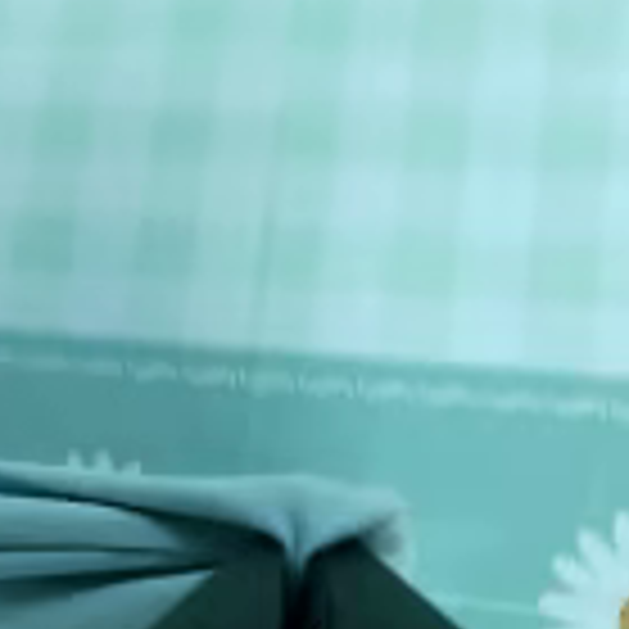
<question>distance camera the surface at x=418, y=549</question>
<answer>569 millimeters</answer>
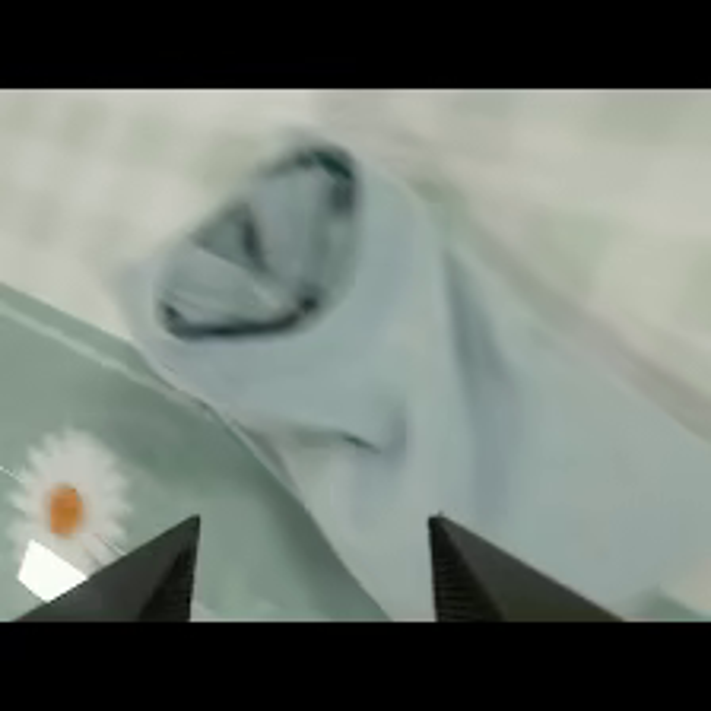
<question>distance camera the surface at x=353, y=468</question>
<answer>392 millimeters</answer>
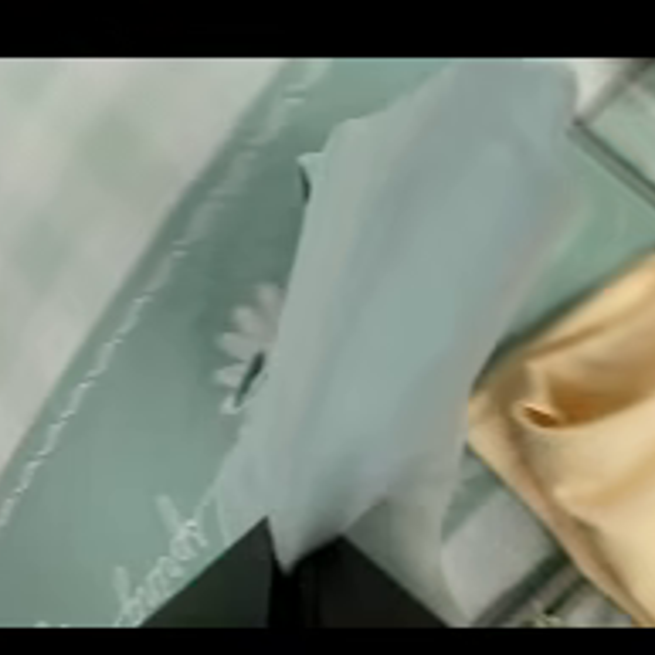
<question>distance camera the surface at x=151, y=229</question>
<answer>491 millimeters</answer>
